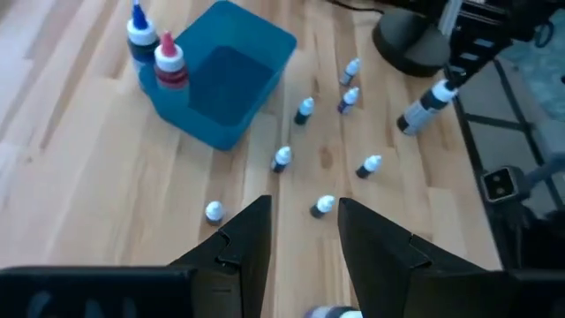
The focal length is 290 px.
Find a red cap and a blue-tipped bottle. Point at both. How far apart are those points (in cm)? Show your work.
Red cap: pixel (168, 42), depth: about 27.7 cm
Blue-tipped bottle: pixel (142, 34), depth: about 29.5 cm
Difference in the image plane: about 3.8 cm
Depth difference = 29.5 - 27.7 = 1.8 cm
Total distance = sqrt(difference in the image plane^2 + depth difference^2) = sqrt(3.8^2 + 1.8^2) = 4.2 cm
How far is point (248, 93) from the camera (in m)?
0.410
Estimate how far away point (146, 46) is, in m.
0.304
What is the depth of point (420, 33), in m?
0.548
